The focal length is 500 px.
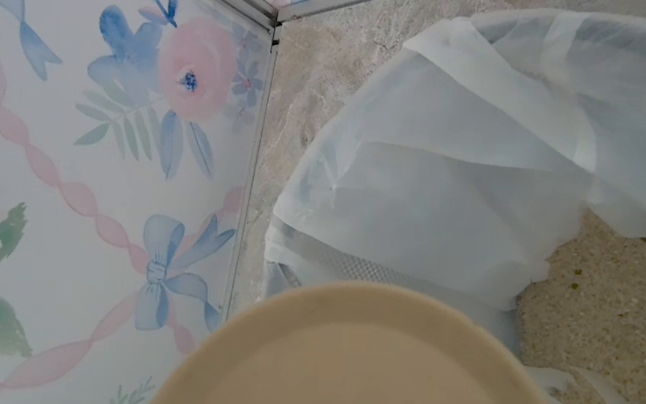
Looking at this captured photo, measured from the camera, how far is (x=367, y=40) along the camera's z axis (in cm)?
64.1

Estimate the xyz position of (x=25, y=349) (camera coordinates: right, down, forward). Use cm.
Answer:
(-32.0, 14.8, 58.3)

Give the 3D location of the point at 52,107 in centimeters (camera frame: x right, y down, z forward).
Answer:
(-30.6, -10.2, 59.7)

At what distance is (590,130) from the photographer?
23.5 cm

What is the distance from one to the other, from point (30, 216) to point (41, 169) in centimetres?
5.1

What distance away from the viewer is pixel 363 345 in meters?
0.09

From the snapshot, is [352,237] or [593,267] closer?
[352,237]

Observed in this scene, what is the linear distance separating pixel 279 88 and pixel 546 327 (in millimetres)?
481

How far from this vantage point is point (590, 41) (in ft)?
0.61

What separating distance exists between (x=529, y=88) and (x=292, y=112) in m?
0.51

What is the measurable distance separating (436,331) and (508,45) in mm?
163

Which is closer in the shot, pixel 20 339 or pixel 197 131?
pixel 20 339

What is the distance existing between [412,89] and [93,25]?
532 mm

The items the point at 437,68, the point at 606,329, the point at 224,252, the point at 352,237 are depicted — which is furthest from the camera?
the point at 224,252

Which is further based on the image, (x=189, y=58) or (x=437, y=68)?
(x=189, y=58)

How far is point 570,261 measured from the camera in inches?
15.66

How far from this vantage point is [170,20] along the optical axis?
70.7cm

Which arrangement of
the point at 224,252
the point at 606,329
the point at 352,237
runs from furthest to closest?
the point at 224,252
the point at 606,329
the point at 352,237

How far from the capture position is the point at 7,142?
56.5 centimetres

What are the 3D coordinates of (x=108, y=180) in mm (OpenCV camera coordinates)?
(-264, -27, 648)

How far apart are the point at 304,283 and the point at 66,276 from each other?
448 mm

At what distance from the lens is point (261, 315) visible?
89 mm

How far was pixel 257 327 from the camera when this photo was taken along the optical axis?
3.47 inches
